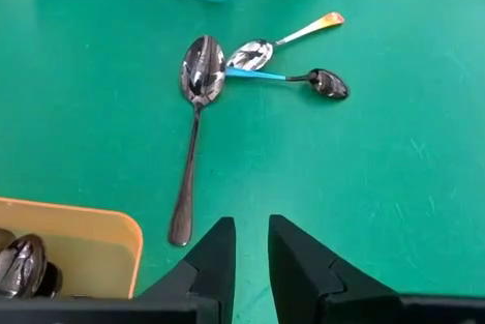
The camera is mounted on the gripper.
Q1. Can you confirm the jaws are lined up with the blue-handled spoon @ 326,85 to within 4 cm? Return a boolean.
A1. false

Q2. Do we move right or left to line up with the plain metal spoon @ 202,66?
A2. left

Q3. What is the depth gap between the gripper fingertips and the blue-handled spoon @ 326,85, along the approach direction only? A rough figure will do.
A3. approx. 27 cm

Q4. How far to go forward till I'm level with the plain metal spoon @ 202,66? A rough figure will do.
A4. approx. 24 cm

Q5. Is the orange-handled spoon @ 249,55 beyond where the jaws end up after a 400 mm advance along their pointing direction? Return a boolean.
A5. false

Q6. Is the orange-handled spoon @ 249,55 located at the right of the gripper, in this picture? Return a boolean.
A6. true

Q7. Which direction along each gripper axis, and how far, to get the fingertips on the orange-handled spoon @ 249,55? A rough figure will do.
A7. right by 3 cm / up by 5 cm / forward by 28 cm

